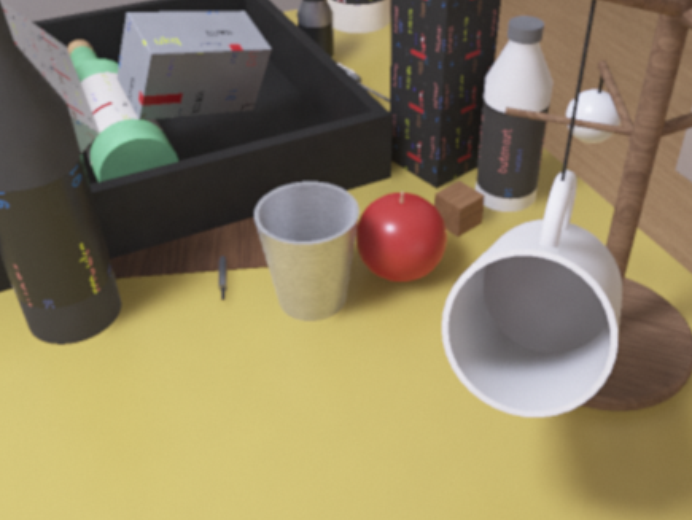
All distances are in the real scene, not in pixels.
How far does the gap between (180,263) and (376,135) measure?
225 millimetres

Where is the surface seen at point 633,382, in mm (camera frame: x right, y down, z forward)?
(210, 89, 574)

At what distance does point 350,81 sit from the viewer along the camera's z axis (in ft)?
2.668

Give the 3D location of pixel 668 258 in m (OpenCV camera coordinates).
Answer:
(0.289, -0.001, 0.700)

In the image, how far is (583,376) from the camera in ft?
1.412

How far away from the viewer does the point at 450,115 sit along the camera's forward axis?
2.443 feet

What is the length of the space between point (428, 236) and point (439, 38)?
0.604 feet

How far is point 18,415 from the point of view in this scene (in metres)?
0.583

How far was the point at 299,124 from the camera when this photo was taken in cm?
88.9

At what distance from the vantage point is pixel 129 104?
78.4 centimetres

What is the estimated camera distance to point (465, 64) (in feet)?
2.364

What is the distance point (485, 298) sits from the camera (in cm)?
50.9

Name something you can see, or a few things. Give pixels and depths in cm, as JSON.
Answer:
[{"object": "bottle", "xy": [317, 16], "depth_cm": 94.8}, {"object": "ball", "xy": [595, 112], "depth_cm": 61.5}, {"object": "cup", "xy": [309, 264], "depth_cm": 59.9}]

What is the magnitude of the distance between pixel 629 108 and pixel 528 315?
6.325 ft
